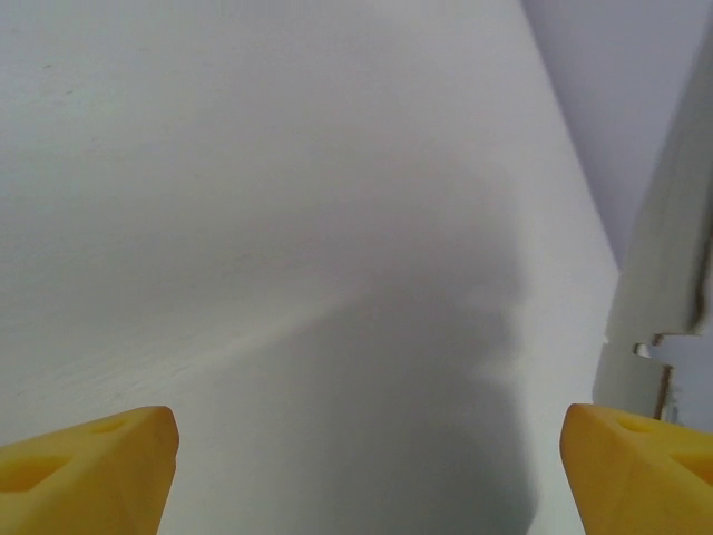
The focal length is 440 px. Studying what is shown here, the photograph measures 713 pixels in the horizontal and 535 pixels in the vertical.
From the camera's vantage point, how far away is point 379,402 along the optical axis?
21.5 centimetres

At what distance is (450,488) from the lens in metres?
0.235

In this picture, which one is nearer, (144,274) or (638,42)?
(144,274)

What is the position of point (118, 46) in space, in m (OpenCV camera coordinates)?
(-0.090, -0.085, 0.166)

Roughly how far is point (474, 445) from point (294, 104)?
0.223 m

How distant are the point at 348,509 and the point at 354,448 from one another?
25 millimetres

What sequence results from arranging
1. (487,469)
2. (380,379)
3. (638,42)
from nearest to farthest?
(380,379), (487,469), (638,42)

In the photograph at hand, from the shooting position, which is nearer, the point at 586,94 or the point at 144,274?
the point at 144,274

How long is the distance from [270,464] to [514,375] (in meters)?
0.224

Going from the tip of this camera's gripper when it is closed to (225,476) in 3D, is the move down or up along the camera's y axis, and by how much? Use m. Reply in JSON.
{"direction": "down", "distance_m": 0.038}

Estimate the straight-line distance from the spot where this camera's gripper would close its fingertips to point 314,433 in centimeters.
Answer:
9.7

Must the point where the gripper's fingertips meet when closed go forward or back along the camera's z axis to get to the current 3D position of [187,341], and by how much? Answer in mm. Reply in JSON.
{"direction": "forward", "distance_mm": 61}

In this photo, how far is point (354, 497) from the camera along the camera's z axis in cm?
18.7

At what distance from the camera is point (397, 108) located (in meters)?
0.318

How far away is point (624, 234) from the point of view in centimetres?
65.5

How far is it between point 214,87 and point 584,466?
195 millimetres

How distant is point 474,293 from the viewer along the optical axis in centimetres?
32.0

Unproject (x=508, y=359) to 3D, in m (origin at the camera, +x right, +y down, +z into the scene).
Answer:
(0.117, 0.069, 0.329)

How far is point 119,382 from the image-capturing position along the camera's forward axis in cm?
13.4

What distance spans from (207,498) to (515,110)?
0.520 meters

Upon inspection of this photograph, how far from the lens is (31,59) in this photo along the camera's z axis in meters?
0.142

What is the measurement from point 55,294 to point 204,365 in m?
0.052

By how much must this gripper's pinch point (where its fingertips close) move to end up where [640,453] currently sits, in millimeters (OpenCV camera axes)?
(43, -5, -25)

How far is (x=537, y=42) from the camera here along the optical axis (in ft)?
2.239

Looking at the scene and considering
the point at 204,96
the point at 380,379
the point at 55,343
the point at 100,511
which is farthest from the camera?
the point at 380,379

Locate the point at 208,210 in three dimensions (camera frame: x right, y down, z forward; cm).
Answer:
(-5.8, -2.3, 17.5)
